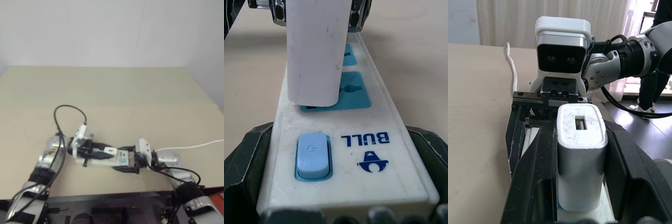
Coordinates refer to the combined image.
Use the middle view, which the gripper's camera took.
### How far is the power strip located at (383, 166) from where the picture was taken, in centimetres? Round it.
~7 centimetres

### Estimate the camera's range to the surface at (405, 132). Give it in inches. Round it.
~3 inches

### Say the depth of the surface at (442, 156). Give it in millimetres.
~69 millimetres

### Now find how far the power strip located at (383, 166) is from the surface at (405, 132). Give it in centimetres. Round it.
~2 centimetres

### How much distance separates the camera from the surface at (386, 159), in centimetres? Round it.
~7 centimetres

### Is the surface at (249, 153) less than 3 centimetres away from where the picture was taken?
No

